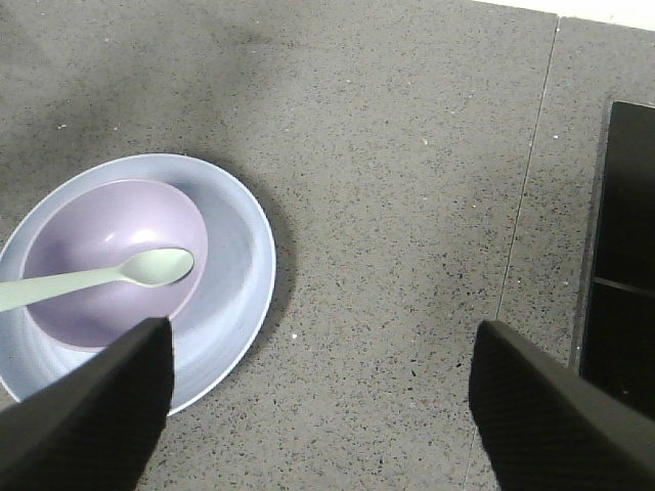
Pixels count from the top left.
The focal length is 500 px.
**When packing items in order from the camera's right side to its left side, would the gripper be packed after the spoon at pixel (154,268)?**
no

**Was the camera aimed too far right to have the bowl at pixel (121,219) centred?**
yes

